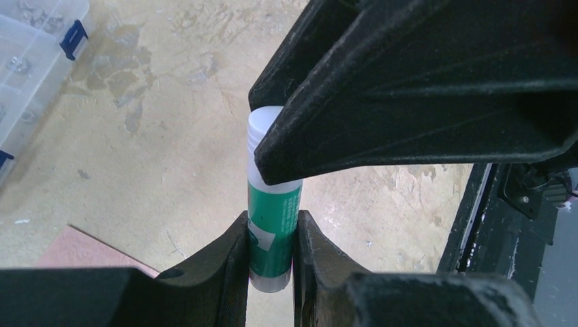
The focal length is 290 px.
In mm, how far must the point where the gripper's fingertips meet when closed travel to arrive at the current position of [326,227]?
181

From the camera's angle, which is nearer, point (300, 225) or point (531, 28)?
point (531, 28)

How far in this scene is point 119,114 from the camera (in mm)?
273

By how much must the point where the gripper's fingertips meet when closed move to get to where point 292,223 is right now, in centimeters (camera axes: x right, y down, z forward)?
(0.8, -0.2, -3.3)

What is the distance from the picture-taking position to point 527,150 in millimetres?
75

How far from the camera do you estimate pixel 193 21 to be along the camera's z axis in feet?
1.05

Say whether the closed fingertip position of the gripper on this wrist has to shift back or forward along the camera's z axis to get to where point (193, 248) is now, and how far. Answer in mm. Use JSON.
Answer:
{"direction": "forward", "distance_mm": 120}

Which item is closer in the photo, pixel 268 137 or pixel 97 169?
pixel 268 137

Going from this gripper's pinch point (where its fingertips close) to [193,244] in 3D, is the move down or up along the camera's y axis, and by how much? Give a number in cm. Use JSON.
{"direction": "down", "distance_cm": 4.8}

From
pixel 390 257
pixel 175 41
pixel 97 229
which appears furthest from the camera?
pixel 390 257

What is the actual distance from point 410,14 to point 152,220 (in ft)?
0.88

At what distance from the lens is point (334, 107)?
69mm

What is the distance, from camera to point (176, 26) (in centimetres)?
31.3

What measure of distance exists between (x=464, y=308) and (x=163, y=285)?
0.04 m

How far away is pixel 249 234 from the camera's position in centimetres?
11.9

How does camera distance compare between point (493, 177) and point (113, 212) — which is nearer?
point (113, 212)

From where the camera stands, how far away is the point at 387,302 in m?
0.03

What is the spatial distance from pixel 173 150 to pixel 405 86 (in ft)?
0.85

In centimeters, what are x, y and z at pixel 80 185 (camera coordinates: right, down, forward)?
(-18.3, 1.7, 24.9)

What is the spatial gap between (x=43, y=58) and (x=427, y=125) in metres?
0.28

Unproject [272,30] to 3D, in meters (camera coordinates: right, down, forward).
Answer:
(-0.025, -0.164, 0.354)

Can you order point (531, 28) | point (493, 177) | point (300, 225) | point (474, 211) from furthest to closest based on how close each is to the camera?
1. point (493, 177)
2. point (474, 211)
3. point (300, 225)
4. point (531, 28)

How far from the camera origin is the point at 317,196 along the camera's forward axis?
0.32 m

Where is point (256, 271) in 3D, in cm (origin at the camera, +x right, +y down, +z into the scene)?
(-1.6, 4.4, 12.3)

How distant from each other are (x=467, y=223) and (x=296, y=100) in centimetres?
40.7

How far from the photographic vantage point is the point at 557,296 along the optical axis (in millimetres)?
403
